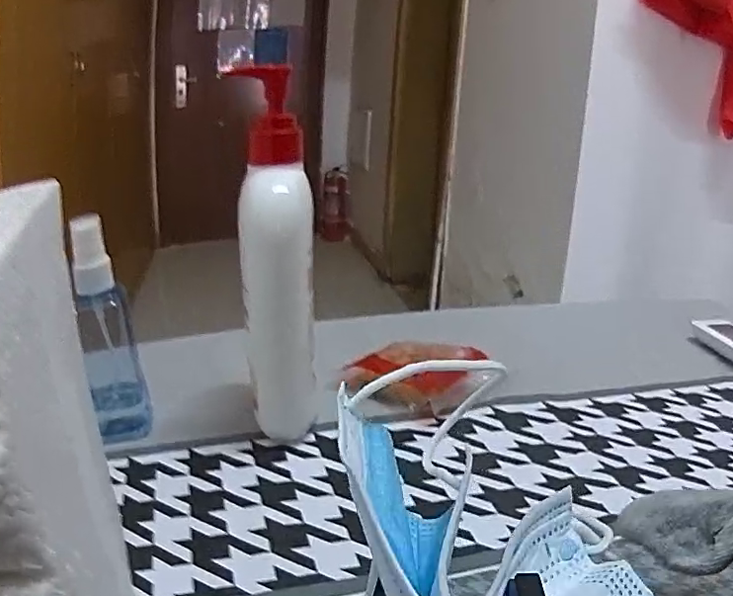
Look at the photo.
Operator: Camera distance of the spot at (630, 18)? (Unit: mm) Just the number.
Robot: 1202
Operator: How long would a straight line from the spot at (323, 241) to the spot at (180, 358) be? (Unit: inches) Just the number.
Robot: 131.1
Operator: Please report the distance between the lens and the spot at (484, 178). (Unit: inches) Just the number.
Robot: 72.2
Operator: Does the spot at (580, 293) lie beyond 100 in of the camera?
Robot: No
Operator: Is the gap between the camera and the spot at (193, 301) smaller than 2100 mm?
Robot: No
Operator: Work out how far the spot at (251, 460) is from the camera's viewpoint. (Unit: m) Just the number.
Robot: 0.314
